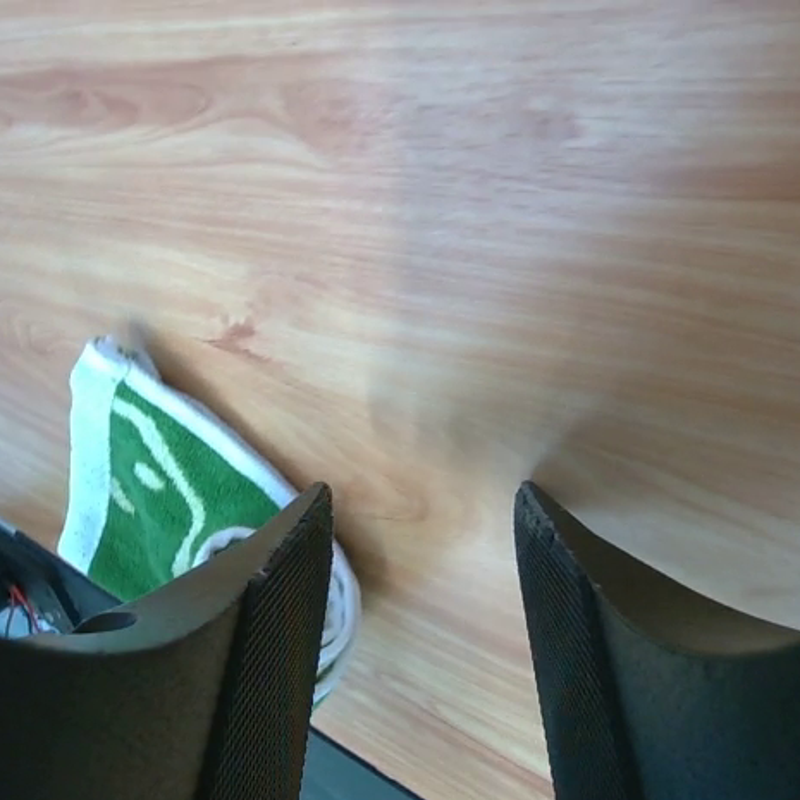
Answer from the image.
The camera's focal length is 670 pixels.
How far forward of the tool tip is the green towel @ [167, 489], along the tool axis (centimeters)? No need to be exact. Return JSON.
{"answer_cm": 5}
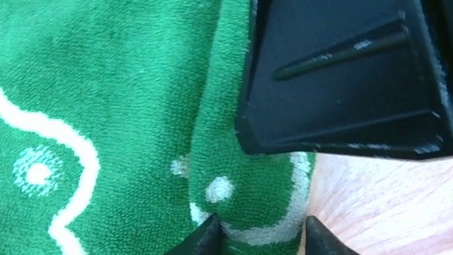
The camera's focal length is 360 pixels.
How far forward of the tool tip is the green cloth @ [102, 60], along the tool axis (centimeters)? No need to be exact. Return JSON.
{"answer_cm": 4}
